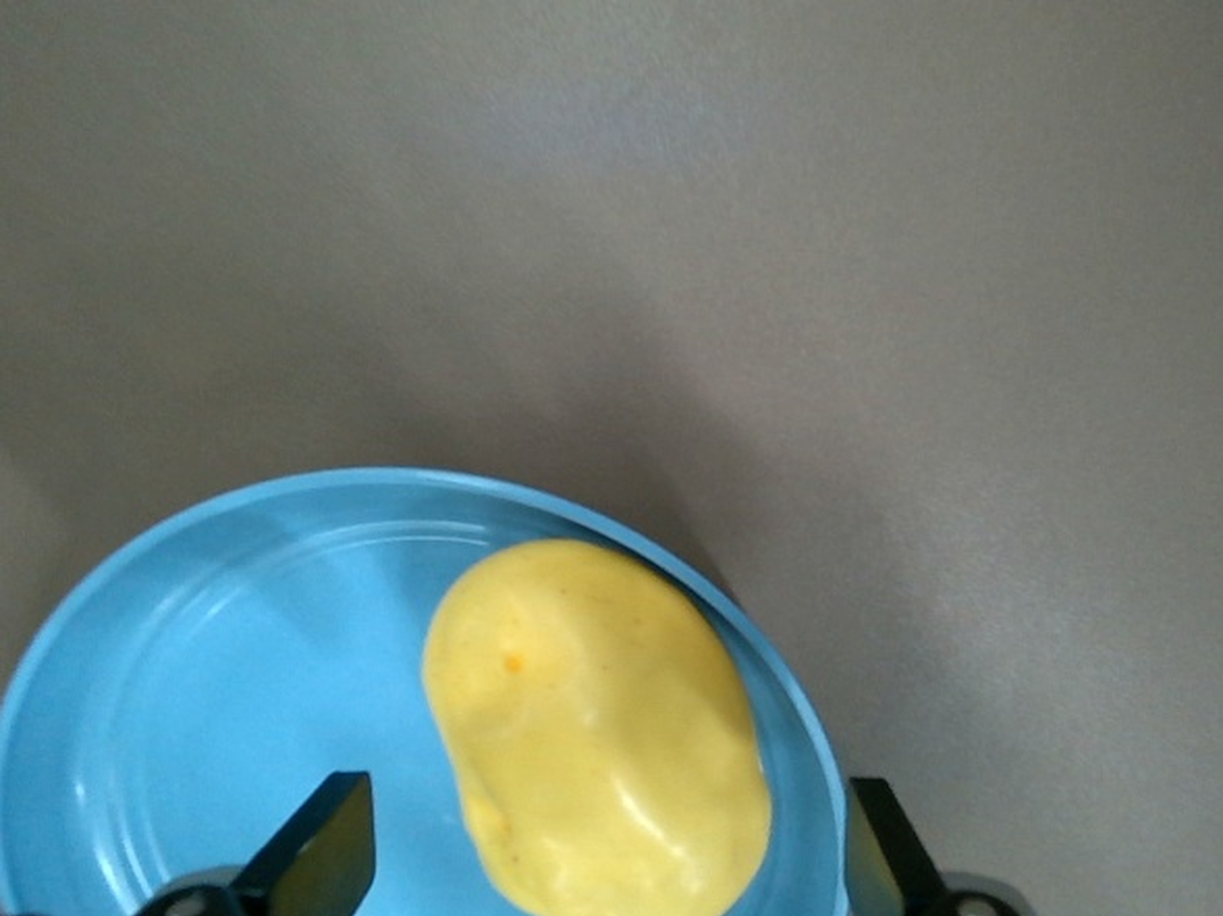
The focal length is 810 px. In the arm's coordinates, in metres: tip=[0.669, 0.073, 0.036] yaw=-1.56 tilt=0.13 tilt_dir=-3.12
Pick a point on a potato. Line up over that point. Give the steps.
Potato: pixel (596, 750)
Where the gripper would land: (616, 794)
Error right in the image ~ -0.003 m
Error up in the image ~ 0.019 m
Image right, in the arm's axes = (cos(yaw), sin(yaw)) = (cos(-1.56), sin(-1.56)) = (0.011, -1.000)
Image up, in the arm's axes = (-sin(yaw), cos(yaw)) = (1.000, 0.011)
Move = error right * image right + error up * image up = -0.003 * (0.011, -1.000) + 0.019 * (1.000, 0.011) = (0.019, 0.003) m
Target = tip + move = (0.669, 0.073) + (0.019, 0.003) = (0.688, 0.076) m
Distance to move = sqrt(0.019**2 + 0.003**2) = 0.019 m
Lined up to begin with (within 0.02 m)? 0.019 < 0.02, so yes
